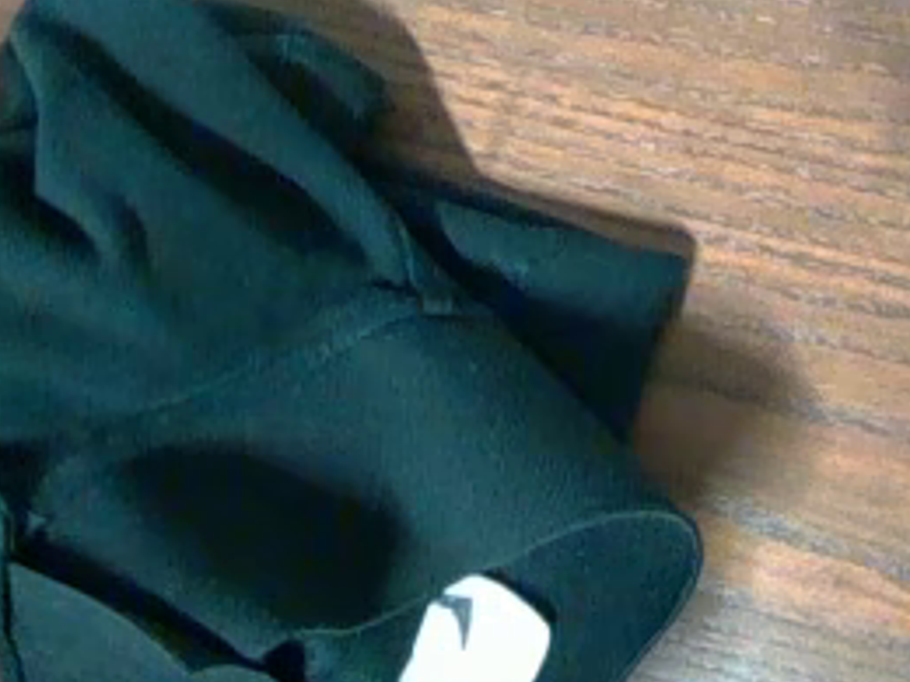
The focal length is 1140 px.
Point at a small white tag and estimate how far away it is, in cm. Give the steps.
Pixel: (484, 634)
Endpoints: (420, 622), (533, 679)
Size in the image = sqrt((533 - 420)^2 + (679 - 622)^2) = 127 px
True size ≈ 2.8 cm
Depth = focal length * true size / size in the image = 1140 * 2.8 / 127 = 25.1 cm
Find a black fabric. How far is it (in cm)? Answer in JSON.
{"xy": [236, 368], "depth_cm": 27.3}
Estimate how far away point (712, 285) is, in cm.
28.4
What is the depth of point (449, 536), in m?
0.246
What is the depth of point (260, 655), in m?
0.249
